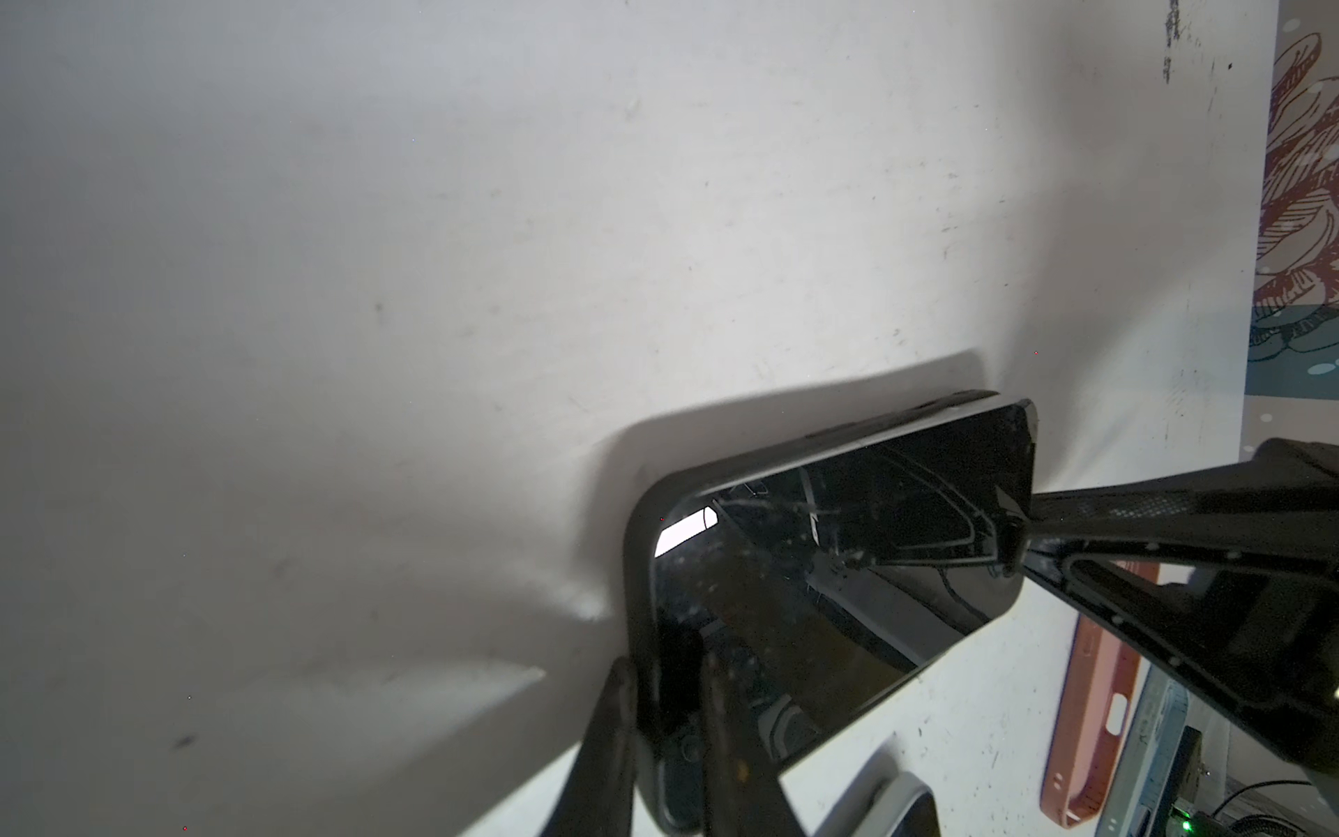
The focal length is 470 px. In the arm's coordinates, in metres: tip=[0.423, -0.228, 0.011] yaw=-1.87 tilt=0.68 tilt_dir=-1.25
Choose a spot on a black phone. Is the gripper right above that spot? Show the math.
Black phone: at (811, 556)
Where the gripper would land: (662, 679)
Error right in the picture ~ 0.034 m
Error up in the picture ~ 0.020 m
Picture right, in the arm's axes = (cos(yaw), sin(yaw)) = (cos(-1.87), sin(-1.87)) = (-0.295, -0.956)
Picture up, in the arm's axes = (-sin(yaw), cos(yaw)) = (0.956, -0.295)
Move = error right * picture right + error up * picture up = 0.034 * (-0.295, -0.956) + 0.020 * (0.956, -0.295) = (0.009, -0.038) m
Goal = tip + move = (0.423, -0.228) + (0.009, -0.038) = (0.432, -0.266) m
Distance to move = sqrt(0.009**2 + (-0.038)**2) = 0.039 m
Lined up (within 0.02 m)? 0.039 >= 0.02, so no
